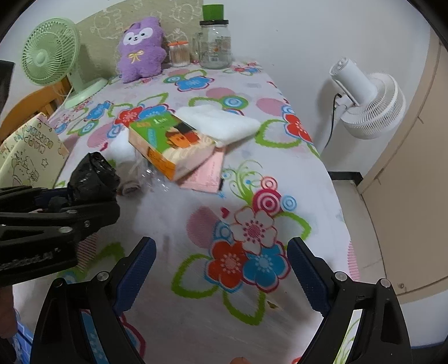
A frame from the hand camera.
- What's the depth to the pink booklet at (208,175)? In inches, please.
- The depth is 6.8 in.
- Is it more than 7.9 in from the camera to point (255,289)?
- No
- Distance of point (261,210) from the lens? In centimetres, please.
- 15.8 cm or so.
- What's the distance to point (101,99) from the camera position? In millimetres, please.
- Its depth is about 345 mm.
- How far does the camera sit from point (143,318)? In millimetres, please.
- 98 mm from the camera.
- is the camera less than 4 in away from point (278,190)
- No
